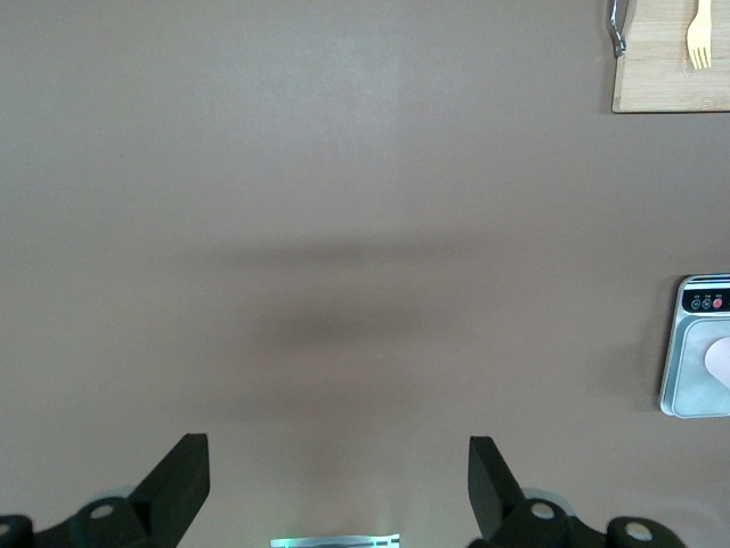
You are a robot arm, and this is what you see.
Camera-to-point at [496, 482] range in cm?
About 11.8 centimeters

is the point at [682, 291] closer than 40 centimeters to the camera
No

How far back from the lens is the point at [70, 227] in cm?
About 51.4 centimeters

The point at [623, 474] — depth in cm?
About 65.4 centimeters

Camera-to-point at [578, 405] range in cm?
About 61.8 centimeters

